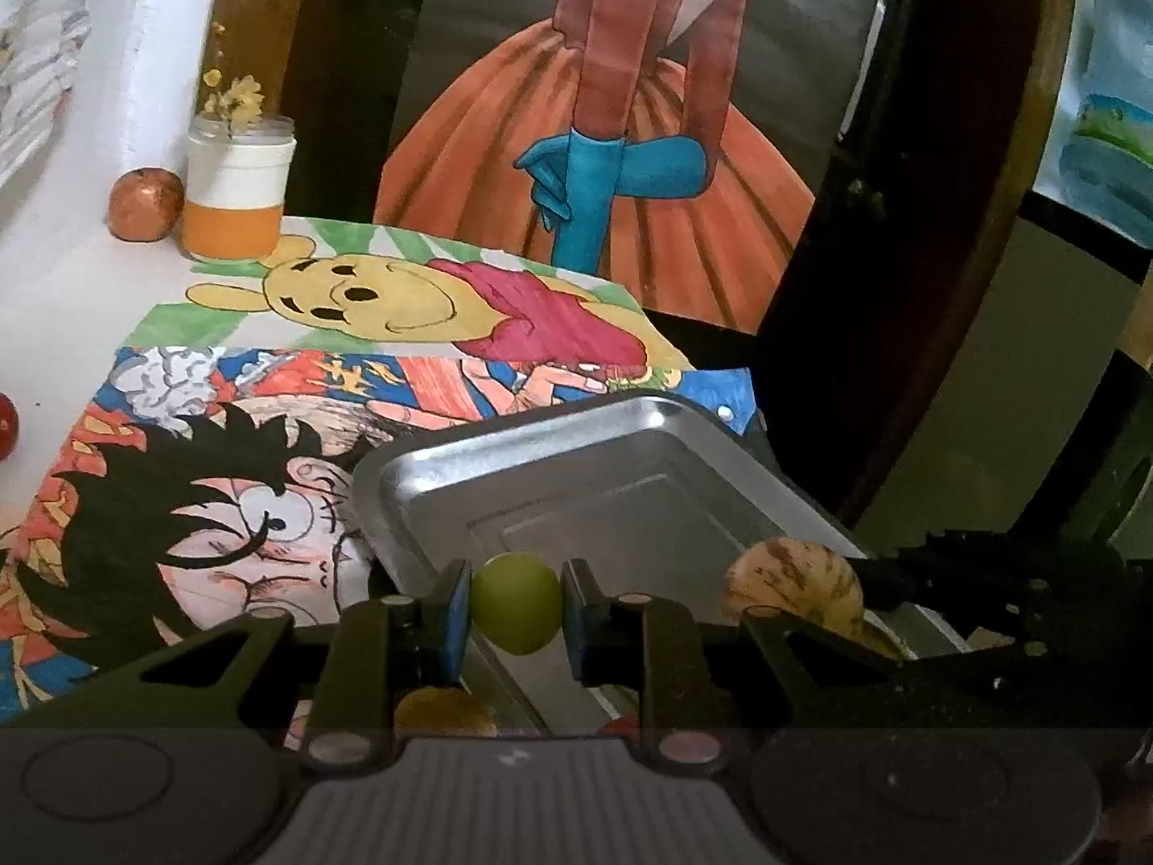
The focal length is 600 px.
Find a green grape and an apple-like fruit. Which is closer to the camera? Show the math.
Green grape: at (516, 593), depth ≈ 13.9 cm
Apple-like fruit: at (145, 204), depth ≈ 36.9 cm
Depths: 13.9 < 36.9
Answer: green grape
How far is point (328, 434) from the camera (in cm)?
26.2
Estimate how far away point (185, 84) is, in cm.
38.7
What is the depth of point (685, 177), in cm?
71.3
